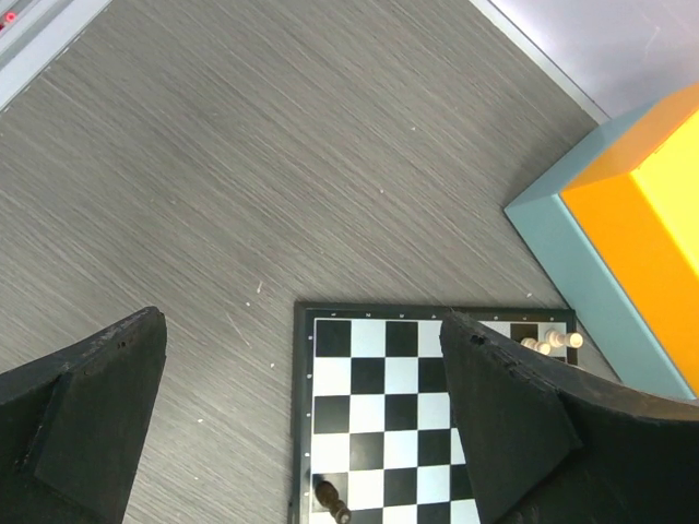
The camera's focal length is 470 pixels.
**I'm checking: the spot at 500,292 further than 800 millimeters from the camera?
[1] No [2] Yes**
1

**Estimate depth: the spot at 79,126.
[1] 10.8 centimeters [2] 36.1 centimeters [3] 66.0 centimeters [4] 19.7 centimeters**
2

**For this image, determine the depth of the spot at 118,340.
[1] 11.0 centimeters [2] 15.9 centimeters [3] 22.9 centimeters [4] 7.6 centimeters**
1

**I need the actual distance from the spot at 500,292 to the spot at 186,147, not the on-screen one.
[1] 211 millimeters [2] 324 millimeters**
2

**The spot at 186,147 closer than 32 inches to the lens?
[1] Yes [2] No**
1

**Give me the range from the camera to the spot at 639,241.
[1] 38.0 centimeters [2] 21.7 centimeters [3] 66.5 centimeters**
1

